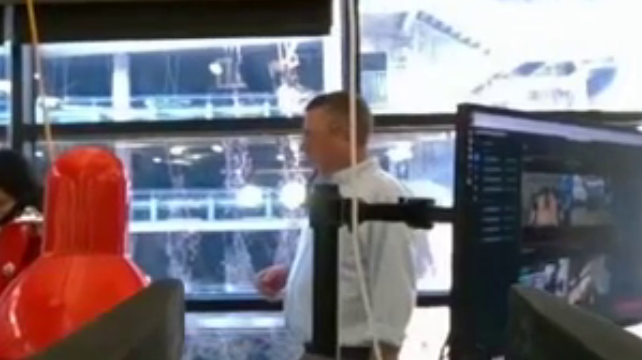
Taking the spot at pixel (125, 318) as the reference, the spot at pixel (331, 35) is farther away by 3.25 metres.
The distance between the camera and the spot at pixel (428, 13) comes out to 3.41 metres.
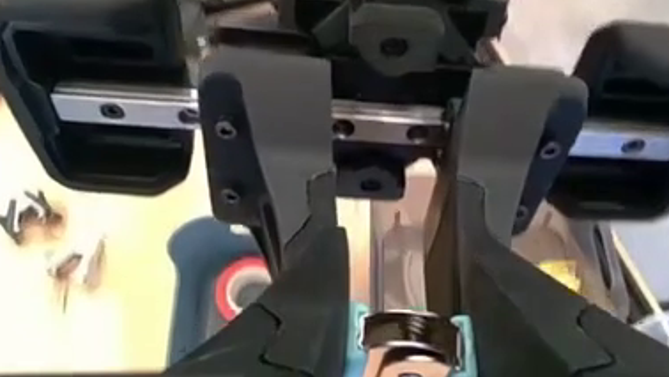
Taking the spot at pixel (246, 186) as the reference, the spot at pixel (615, 13) is farther away by 1.78 metres.
The distance between the camera and the spot at pixel (377, 61) comes out to 0.14 metres.
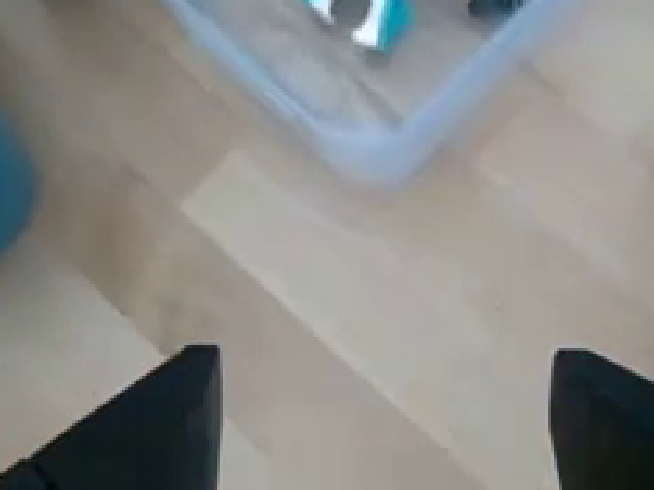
The distance between the camera and the spot at pixel (176, 290) comes out to 0.37 metres.
